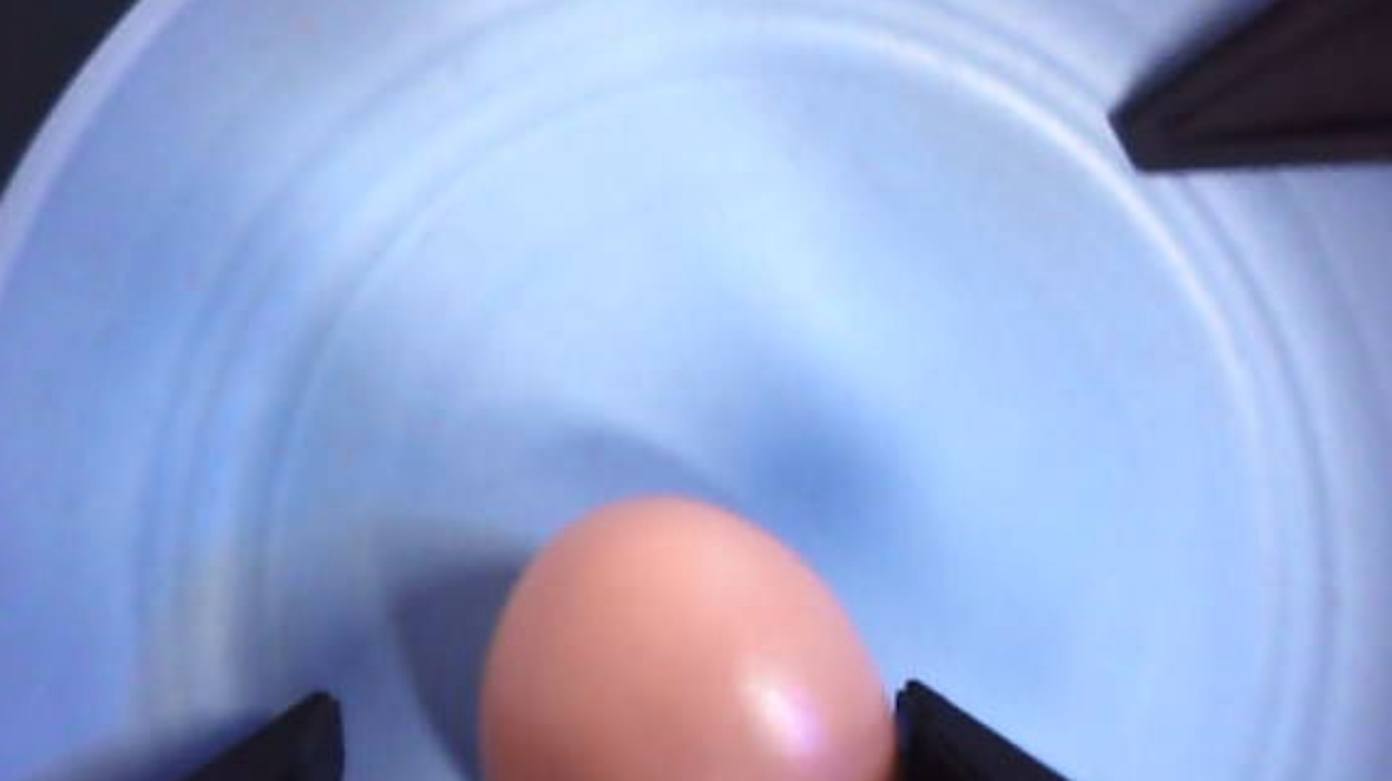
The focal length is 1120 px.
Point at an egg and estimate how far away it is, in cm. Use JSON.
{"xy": [688, 720], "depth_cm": 10.8}
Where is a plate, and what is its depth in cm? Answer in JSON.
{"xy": [491, 200], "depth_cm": 15.9}
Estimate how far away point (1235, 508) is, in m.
0.175
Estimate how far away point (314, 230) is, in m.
0.147
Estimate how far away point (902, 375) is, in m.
0.171
